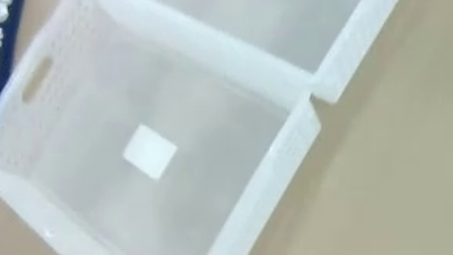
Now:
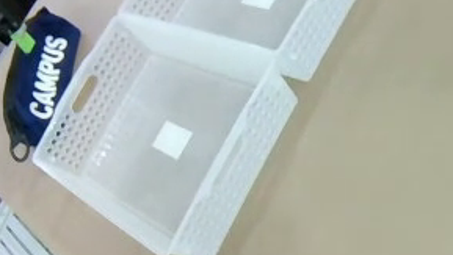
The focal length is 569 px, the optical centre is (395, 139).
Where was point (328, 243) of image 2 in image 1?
out of view
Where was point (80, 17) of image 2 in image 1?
out of view
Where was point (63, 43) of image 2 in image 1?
out of view
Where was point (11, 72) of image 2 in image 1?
out of view
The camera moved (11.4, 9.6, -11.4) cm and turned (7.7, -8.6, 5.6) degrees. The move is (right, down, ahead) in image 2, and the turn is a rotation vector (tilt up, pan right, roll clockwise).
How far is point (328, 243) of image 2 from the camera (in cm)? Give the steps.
In image 1: out of view, so can't triangulate
Estimated depth ≈ 50.9 cm
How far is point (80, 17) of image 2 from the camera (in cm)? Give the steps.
In image 1: out of view, so can't triangulate
Estimated depth ≈ 82.1 cm
